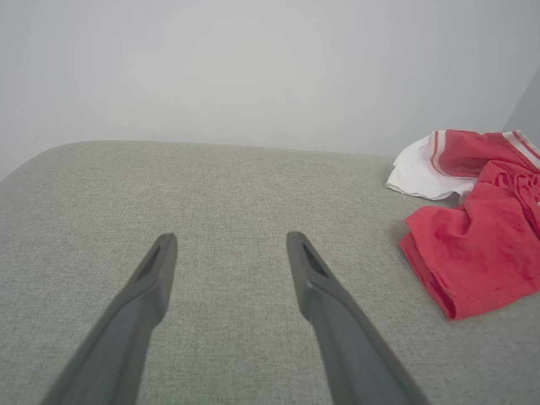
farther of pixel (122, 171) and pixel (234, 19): pixel (234, 19)
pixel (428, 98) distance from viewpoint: 0.656 meters
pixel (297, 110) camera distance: 0.623 meters
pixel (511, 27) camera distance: 0.591 meters
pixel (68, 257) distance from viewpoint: 0.219 meters
